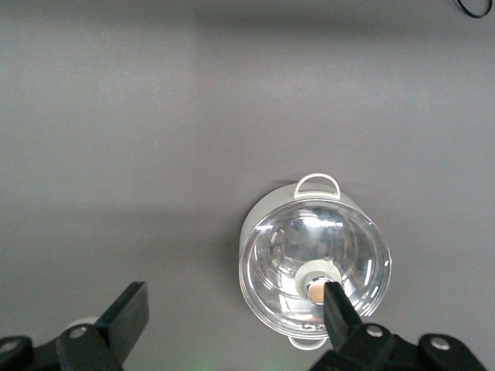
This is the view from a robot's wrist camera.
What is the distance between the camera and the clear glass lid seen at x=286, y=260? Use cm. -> Close to 58.1 cm.
